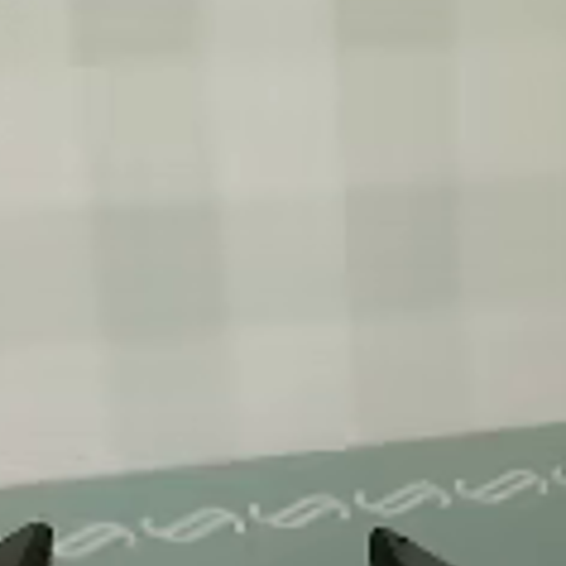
Query: Estimate depth: the spot at (251,530). (in inches)
Result: Estimated at 14.7 inches.
Query: Tell me the distance from the viewpoint to the spot at (223,50). (in inches)
Result: About 14.4 inches.
Query: Compute the norm of the vector from the spot at (462,530) to the spot at (342,338). (in inches)
Result: Best guess: 3.1 inches.
